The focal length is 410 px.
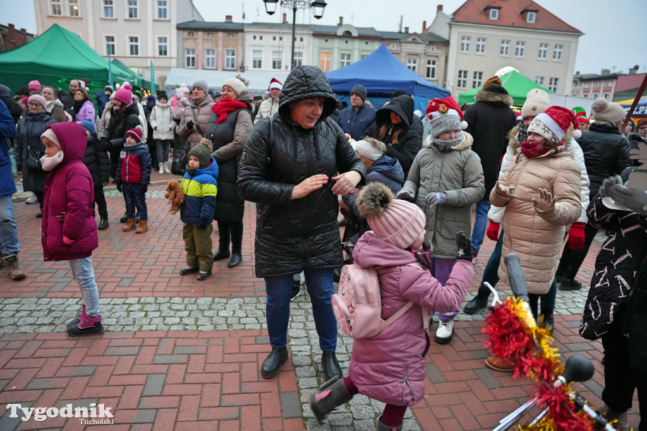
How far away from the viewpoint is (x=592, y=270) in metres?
5.79

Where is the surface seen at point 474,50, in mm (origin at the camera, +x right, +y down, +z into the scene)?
(16233, -17656, 44469)

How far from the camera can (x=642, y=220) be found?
218 cm

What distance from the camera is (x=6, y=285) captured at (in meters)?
4.51

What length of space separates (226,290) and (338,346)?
163 centimetres

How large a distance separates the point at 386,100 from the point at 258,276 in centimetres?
1042

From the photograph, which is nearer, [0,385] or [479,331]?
[0,385]

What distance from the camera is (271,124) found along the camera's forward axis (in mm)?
2822

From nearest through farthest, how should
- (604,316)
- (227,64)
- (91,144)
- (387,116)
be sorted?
(604,316) < (387,116) < (91,144) < (227,64)

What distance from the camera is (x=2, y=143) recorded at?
4.70 m

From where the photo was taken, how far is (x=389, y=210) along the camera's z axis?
7.15 ft

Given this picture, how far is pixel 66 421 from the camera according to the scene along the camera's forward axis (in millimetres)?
2613

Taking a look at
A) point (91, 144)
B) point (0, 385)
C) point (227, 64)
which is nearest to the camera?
point (0, 385)

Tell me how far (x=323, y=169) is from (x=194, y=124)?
3.93 meters

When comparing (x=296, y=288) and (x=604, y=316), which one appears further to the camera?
(x=296, y=288)

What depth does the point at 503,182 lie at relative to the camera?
348 cm

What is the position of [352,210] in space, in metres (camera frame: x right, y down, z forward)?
(0.25, -0.05, 3.57)

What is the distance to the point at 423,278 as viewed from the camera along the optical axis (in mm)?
2162

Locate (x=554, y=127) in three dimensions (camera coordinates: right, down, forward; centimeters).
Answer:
(171, -65, 308)

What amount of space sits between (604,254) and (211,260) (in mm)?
3894

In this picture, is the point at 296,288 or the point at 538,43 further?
the point at 538,43

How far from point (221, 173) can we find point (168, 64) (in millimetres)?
41291

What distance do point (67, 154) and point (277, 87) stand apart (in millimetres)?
4397
